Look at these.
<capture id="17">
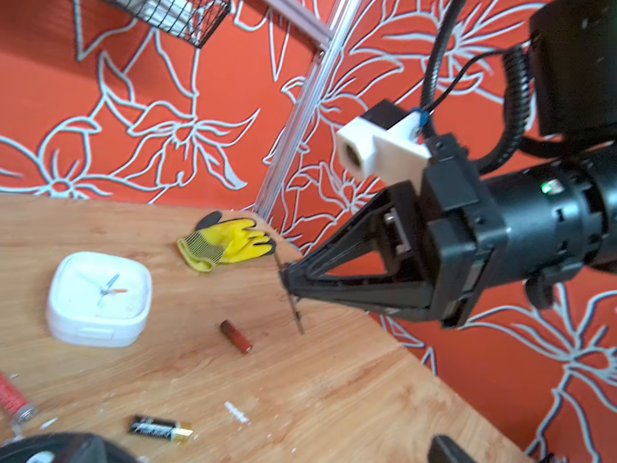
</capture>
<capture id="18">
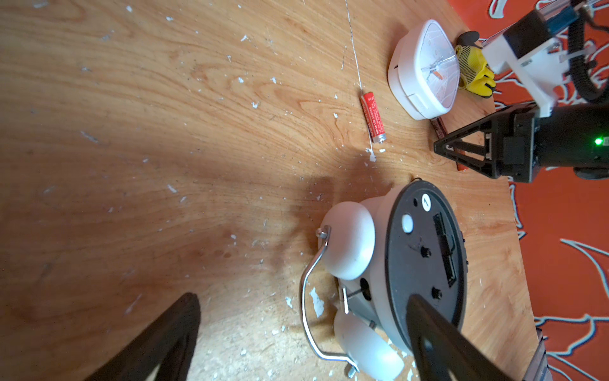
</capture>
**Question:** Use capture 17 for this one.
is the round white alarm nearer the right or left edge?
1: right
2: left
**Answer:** 2

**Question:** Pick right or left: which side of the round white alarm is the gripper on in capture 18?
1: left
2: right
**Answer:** 1

